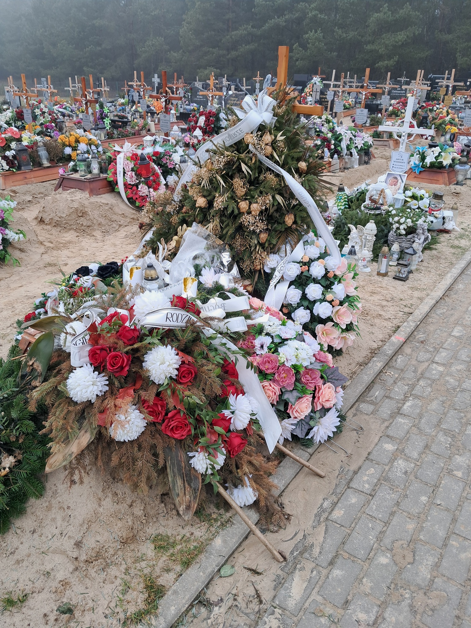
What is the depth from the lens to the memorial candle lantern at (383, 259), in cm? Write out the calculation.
Edges: (385, 245), (382, 276)
Physical size parallel to the image plane ≈ 26.2 cm
Size in the image = sqrt((385 - 382)^2 + (276 - 245)^2) = 31 px
Focal length ≈ 490 px
Depth = focal length * physical size / size in the image = 490 * 26.2 / 31 = 414.1 cm
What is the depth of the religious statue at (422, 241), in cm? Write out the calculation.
Edges: (425, 223), (418, 261)
Physical size parallel to the image plane ≈ 34.9 cm
Size in the image = sqrt((425 - 418)^2 + (261 - 223)^2) = 39 px
Depth = focal length * physical size / size in the image = 490 * 34.9 / 39 = 438.5 cm
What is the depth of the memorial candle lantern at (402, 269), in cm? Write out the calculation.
Edges: (404, 259), (400, 280)
Physical size parallel to the image plane ≈ 17.5 cm
Size in the image = sqrt((404 - 400)^2 + (280 - 259)^2) = 21 px
Depth = focal length * physical size / size in the image = 490 * 17.5 / 21 = 408.3 cm
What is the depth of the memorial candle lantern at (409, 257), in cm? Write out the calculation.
Edges: (411, 247), (411, 271)
Physical size parallel to the image plane ≈ 20.8 cm
Size in the image = 271 - 247 = 24 px
Depth = focal length * physical size / size in the image = 490 * 20.8 / 24 = 424.7 cm
